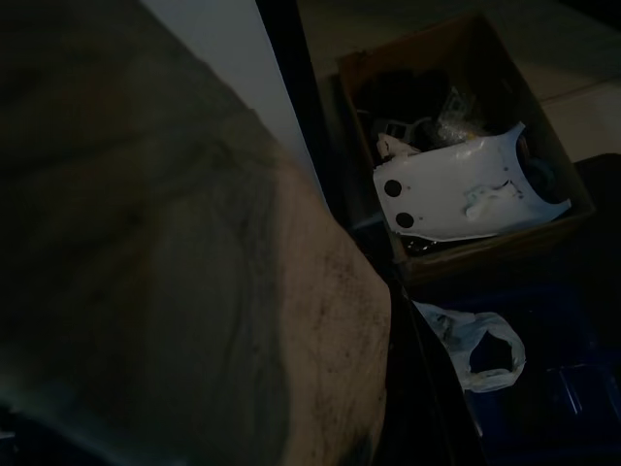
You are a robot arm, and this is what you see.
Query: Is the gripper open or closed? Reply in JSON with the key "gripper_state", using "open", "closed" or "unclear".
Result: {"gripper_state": "unclear"}
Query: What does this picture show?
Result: It is a dim view of a large, stained, brownish surface close to the camera, with a cardboard box of odds and ends and a white plastic bag to the right.
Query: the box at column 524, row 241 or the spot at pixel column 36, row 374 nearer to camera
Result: spot at pixel column 36, row 374
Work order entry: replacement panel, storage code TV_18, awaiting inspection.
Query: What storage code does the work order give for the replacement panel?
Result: The storage code is TV_18.
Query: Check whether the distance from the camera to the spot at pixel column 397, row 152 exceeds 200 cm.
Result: no
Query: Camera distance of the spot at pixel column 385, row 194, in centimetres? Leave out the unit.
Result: 64.4
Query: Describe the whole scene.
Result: The scene is dark, and a large, blurry brownish shape with stains fills much of the left side. At the upper right is an open cardboard box holding a white panel with two dark round holes and some clear plastic. Below it, a white plastic bag lies by something dark blue.
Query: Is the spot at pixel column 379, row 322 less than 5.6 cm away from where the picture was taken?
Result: no
